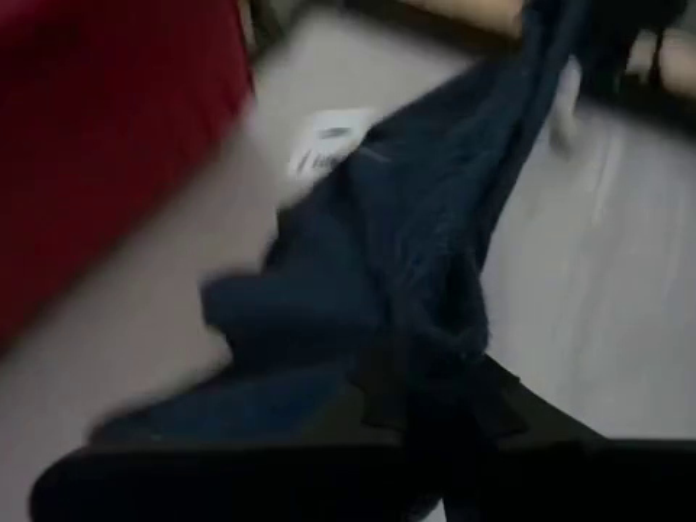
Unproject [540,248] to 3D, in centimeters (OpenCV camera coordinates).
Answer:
(18.4, -1.2, 43.7)

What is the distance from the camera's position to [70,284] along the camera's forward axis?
41.9 centimetres

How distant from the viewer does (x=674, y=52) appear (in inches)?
21.54

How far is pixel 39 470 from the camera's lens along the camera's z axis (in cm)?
35.0

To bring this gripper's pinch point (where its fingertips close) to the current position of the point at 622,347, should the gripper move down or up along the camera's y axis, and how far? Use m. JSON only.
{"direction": "down", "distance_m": 0.055}

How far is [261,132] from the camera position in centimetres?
50.4

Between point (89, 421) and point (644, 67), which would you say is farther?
point (644, 67)

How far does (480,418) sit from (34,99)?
339mm

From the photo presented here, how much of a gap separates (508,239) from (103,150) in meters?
0.35

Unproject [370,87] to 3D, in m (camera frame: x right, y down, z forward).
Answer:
(0.027, -0.198, 0.538)

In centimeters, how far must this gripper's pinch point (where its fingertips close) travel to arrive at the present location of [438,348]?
1.8

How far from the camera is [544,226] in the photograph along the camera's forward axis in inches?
17.65

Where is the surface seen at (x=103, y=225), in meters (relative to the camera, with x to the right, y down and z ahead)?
(-0.203, -0.030, 0.409)

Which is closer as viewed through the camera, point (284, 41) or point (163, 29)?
point (163, 29)

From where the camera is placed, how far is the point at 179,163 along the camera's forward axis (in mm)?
449

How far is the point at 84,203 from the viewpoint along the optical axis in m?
0.38

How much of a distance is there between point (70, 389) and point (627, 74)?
2.124 feet

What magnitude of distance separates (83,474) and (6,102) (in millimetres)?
326

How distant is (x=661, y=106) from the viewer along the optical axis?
0.52m

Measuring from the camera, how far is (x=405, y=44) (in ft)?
1.89

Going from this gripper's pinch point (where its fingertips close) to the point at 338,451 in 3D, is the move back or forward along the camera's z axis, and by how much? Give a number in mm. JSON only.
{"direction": "back", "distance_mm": 71}

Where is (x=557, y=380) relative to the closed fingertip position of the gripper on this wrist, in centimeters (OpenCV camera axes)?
(15.5, 7.9, 26.7)

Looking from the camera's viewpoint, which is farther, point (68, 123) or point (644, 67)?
point (644, 67)

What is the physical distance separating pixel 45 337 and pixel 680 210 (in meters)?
0.60

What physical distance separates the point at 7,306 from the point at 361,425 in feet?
1.33
